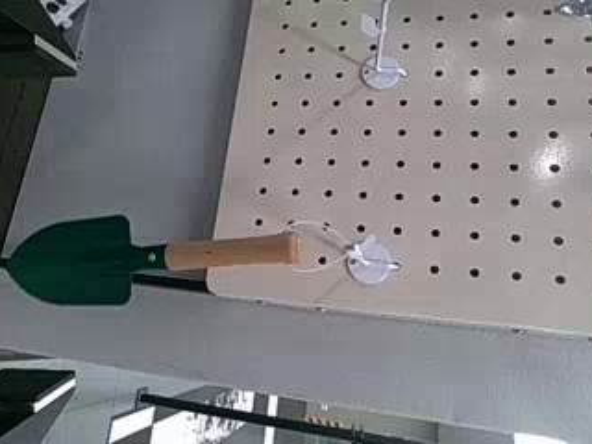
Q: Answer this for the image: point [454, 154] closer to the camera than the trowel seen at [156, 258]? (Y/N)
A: N
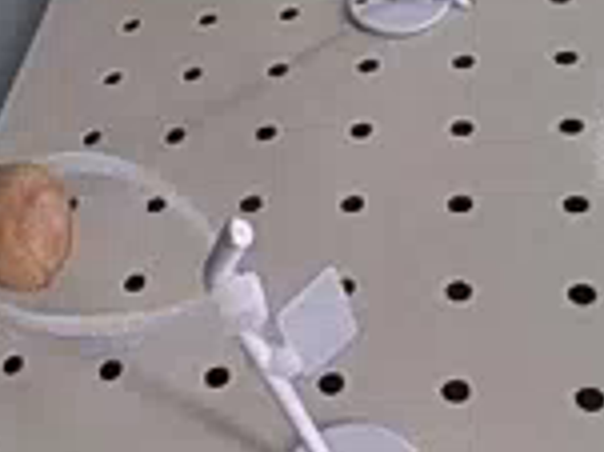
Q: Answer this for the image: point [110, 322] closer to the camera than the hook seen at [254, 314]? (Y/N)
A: N
